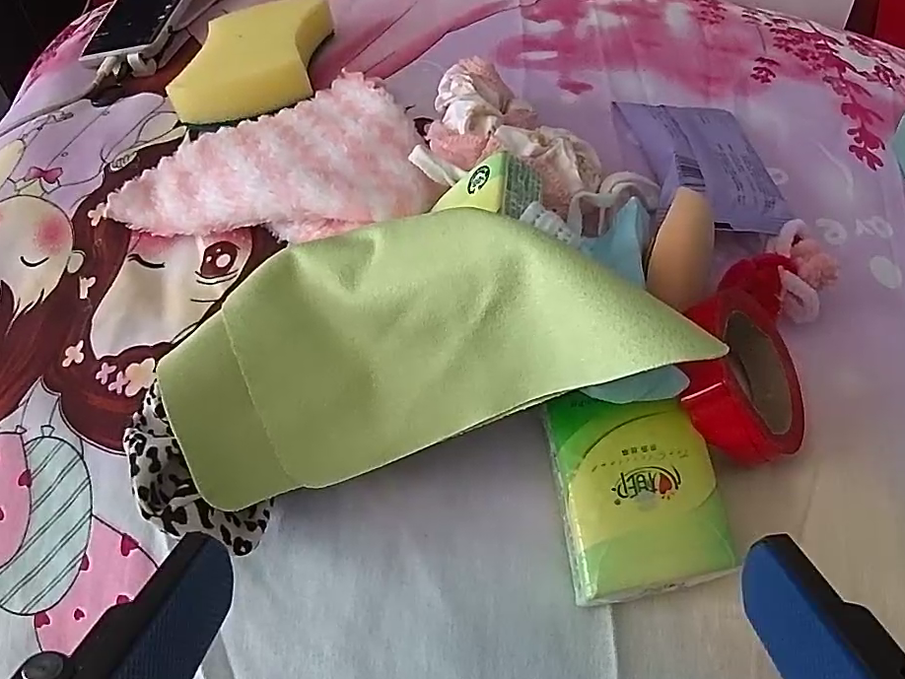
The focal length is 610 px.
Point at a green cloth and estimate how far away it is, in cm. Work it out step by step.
Position in the image: (368, 344)
Opposite edges: (393, 220), (463, 431)
Span in pixels = sqrt((463 - 393)^2 + (431 - 220)^2) = 222 px
Actual span ≈ 6.3 cm
Distance = focal length * actual span / span in pixels = 610 * 6.3 / 222 = 17.3 cm
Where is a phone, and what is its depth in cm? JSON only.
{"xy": [138, 24], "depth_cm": 32.0}
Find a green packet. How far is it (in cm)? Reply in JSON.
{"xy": [636, 478], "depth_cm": 16.9}
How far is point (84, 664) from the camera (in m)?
0.064
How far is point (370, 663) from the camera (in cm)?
16.4
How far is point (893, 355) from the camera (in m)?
0.211
